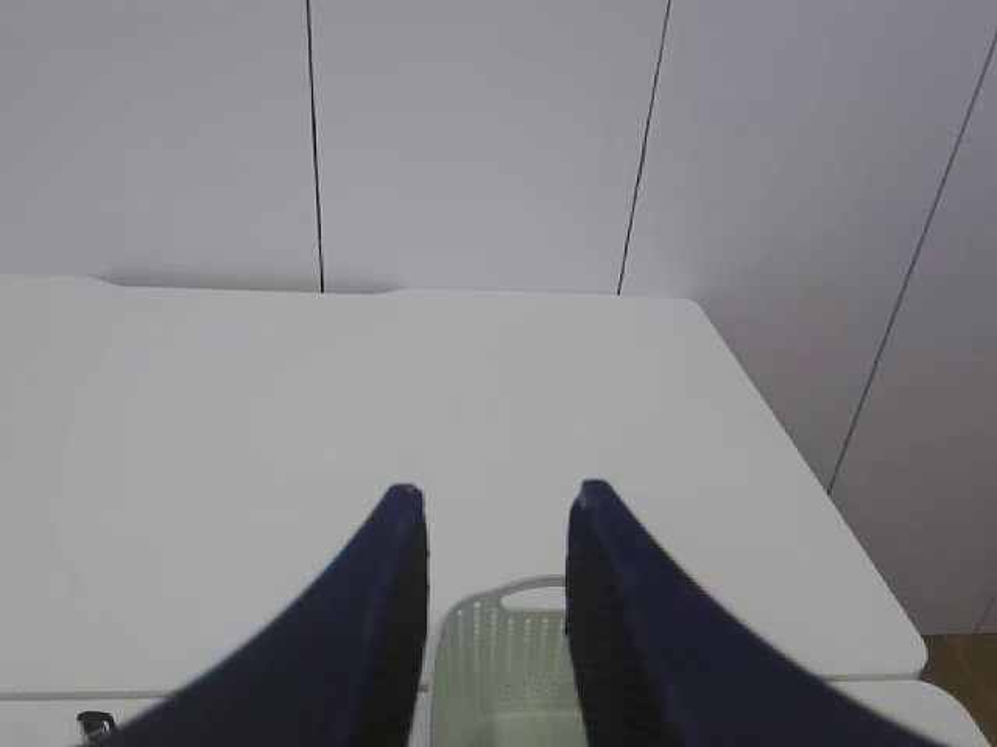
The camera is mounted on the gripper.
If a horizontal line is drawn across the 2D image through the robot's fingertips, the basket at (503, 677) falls below it.
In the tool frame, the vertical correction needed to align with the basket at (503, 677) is 322 mm down.
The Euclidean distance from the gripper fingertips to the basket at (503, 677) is 412 mm.
